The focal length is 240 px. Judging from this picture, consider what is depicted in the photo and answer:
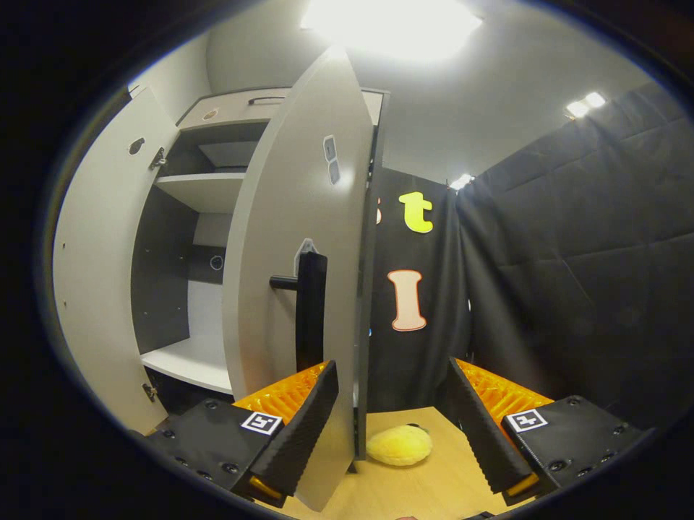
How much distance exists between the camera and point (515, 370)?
611 millimetres

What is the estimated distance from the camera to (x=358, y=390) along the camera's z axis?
12.18 inches

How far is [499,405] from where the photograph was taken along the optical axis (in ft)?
0.224

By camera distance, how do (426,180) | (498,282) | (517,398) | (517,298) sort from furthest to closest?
(426,180) → (498,282) → (517,298) → (517,398)

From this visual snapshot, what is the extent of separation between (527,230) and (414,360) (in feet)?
2.535

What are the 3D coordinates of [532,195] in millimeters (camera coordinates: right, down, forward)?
(699, -297, 647)

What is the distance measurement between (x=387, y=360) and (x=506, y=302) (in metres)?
0.566

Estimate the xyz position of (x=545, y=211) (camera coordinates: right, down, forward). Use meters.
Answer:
(0.699, -0.208, 0.586)

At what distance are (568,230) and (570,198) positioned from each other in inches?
5.12

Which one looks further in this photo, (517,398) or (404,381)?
(404,381)

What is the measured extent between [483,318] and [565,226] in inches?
22.22

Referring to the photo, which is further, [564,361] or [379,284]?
[379,284]

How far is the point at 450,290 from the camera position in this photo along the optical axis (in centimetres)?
99.4

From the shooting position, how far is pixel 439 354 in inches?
35.48

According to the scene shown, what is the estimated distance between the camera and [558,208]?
1.719 ft

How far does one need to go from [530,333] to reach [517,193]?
25.51 inches

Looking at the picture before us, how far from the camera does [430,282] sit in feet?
3.245

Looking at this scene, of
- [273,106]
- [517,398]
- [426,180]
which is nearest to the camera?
[517,398]

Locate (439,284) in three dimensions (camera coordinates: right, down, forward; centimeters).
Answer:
(42.3, 12.7, 99.1)

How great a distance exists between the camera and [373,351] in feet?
2.831

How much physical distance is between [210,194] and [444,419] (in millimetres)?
1192

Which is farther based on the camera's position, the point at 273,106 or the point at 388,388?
the point at 388,388

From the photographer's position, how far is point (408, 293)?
3.117ft
